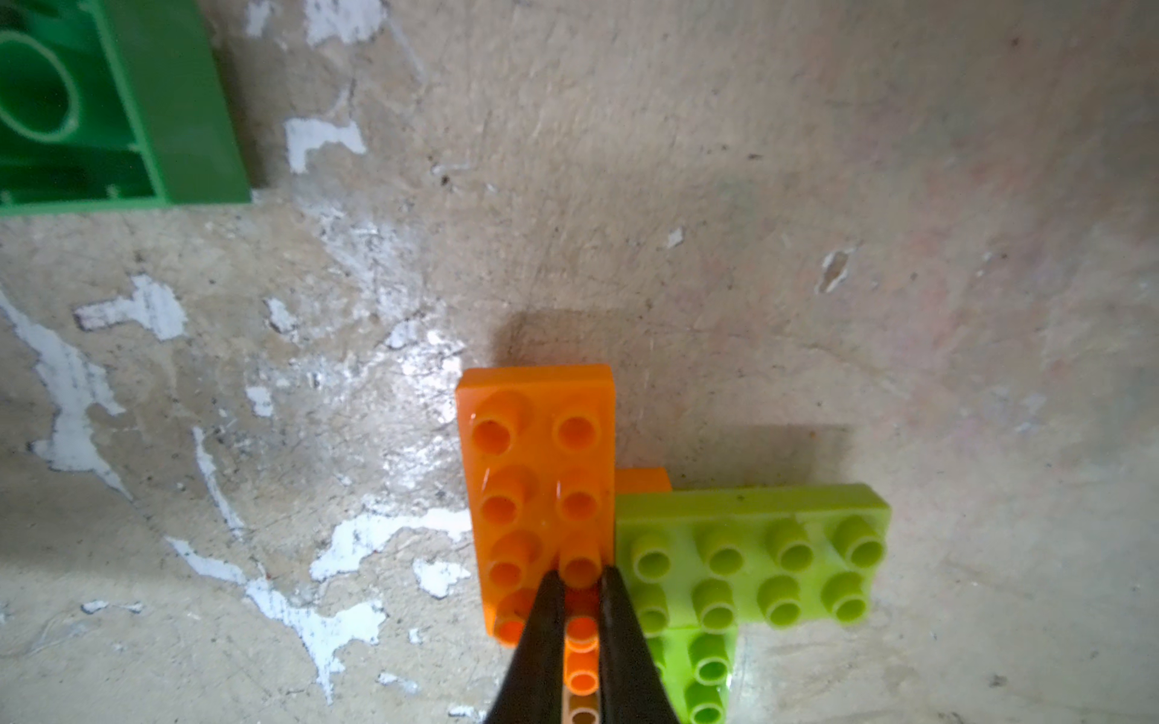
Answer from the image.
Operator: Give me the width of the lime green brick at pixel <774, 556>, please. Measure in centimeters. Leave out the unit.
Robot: 3.2
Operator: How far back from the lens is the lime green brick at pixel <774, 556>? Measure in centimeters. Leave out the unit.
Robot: 9.2
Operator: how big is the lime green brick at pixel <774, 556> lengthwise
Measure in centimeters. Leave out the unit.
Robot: 6.1
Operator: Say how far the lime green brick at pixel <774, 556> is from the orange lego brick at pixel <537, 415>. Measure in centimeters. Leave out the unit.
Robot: 6.2
